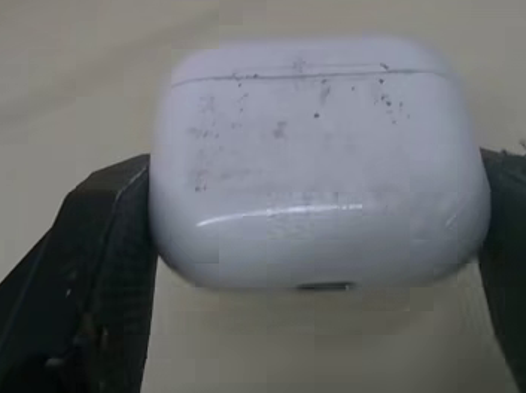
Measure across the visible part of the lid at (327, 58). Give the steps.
Physical size ≈ 4.4 cm
Edge pixels: (183, 64), (439, 54)
Apparent size = √((439 - 183)² + (64 - 54)²) = 256 px
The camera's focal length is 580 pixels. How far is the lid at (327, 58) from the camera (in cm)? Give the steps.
Distance = focal length · physical size / apparent size = 580 · 4.4 / 256 = 10.0 cm
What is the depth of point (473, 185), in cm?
8.2
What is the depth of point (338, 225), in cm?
7.9
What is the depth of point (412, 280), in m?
0.08
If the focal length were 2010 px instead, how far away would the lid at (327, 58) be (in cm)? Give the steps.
Distance = focal length · physical size / apparent size = 2010 · 4.4 / 256 = 34.5 cm
